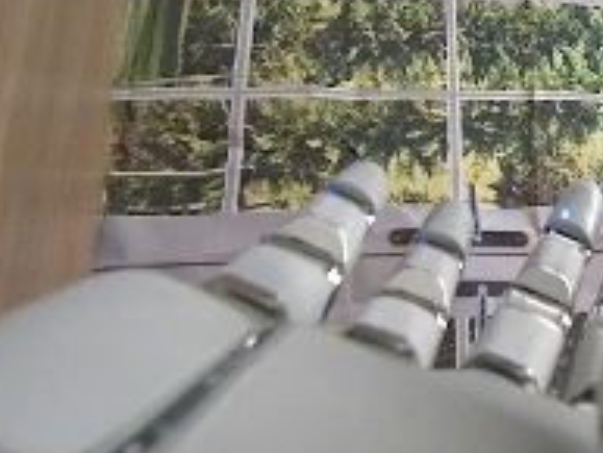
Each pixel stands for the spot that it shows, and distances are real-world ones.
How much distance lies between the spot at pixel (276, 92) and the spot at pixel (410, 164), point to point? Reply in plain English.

Roughly 5.7 inches in a straight line.

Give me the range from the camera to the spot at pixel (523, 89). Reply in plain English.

That's 27.4 inches.

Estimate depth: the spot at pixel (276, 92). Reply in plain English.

Roughly 28.9 inches from the viewpoint.

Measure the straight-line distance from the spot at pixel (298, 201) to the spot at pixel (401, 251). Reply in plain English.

Roughly 4.1 inches in a straight line.

